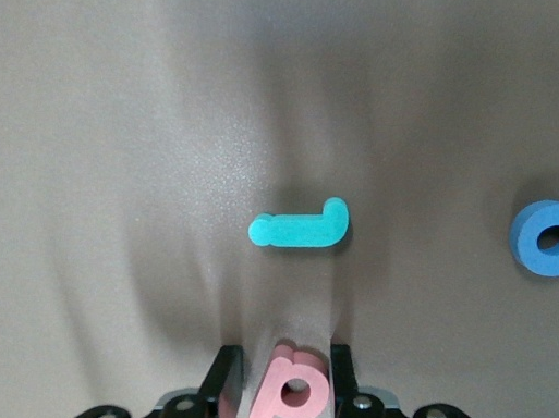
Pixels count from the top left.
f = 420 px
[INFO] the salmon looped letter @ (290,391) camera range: 160 mm
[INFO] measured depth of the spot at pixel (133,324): 163 mm
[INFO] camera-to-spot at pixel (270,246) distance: 151 mm
